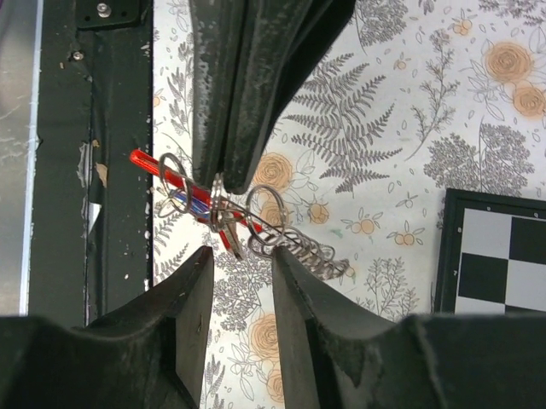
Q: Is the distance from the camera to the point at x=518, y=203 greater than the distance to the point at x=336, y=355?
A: Yes
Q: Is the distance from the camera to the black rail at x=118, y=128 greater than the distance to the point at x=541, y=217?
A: Yes
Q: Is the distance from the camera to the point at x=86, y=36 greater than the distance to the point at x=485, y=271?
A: Yes
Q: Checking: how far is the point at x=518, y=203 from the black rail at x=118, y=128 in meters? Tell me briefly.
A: It's about 0.363 metres.
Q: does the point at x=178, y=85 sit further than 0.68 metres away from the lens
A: No
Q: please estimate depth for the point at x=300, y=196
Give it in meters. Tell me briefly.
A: The depth is 0.340 metres.
